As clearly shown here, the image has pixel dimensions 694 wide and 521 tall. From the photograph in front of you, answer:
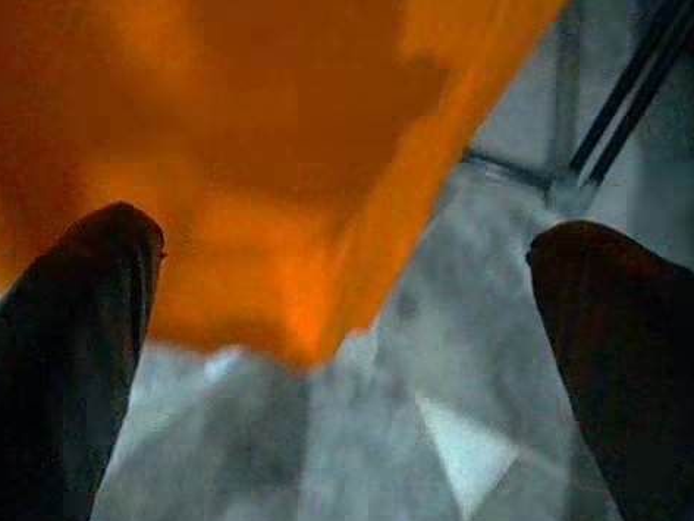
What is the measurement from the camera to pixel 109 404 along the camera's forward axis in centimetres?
7.8

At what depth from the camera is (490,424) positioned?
701mm

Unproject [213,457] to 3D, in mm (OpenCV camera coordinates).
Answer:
(-146, 214, 650)

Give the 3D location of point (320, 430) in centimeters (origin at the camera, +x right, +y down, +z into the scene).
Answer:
(-3.0, 18.9, 67.5)

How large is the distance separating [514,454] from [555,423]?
0.206 feet

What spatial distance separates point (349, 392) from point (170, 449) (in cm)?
20.8

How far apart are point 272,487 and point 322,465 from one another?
5.8cm

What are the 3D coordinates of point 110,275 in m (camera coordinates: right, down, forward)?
(-0.031, 0.002, 0.077)

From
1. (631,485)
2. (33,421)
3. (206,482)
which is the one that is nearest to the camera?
(33,421)

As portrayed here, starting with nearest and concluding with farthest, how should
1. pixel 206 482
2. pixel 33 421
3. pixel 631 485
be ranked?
pixel 33 421 < pixel 631 485 < pixel 206 482

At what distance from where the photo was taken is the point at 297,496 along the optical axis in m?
0.645

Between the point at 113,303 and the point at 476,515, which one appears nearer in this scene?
the point at 113,303

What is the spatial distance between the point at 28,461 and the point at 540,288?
8.0 cm

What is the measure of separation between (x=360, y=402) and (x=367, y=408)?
0.010 meters

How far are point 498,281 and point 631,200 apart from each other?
24.0 cm

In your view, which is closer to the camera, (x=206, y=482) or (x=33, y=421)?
(x=33, y=421)

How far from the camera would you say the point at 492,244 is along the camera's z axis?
31.27 inches

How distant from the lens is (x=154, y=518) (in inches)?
24.43

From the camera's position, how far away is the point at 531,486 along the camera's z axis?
2.230ft

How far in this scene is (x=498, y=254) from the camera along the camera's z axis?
0.789 meters

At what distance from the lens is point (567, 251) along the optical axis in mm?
96

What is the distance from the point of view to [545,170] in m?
0.841

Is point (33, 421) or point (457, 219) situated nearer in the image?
point (33, 421)
